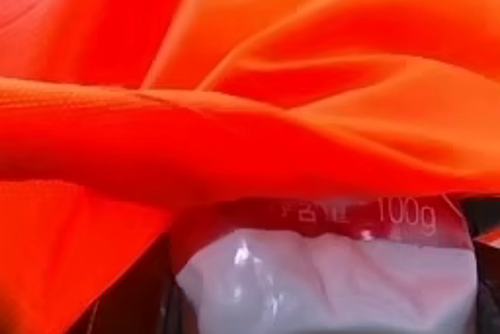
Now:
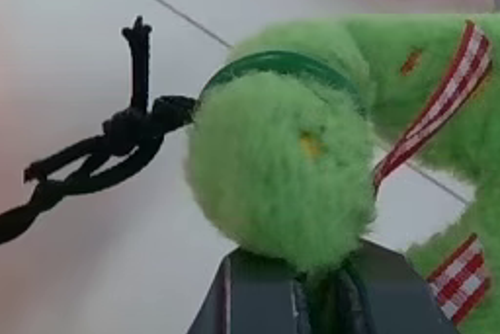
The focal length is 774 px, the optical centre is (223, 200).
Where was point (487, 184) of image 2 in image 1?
out of view
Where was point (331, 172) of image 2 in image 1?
out of view
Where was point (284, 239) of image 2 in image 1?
moved
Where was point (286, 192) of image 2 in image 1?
out of view
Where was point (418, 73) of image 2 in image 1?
out of view
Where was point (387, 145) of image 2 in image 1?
out of view
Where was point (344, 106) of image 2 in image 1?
out of view
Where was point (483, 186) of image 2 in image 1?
out of view
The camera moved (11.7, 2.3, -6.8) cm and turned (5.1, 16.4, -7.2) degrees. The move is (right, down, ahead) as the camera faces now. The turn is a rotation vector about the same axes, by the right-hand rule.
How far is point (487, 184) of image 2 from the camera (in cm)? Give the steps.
In image 1: out of view, so can't triangulate
Depth by eye ≈ 11.2 cm
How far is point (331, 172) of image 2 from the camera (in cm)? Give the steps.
In image 1: out of view, so can't triangulate
Depth by eye ≈ 8.8 cm
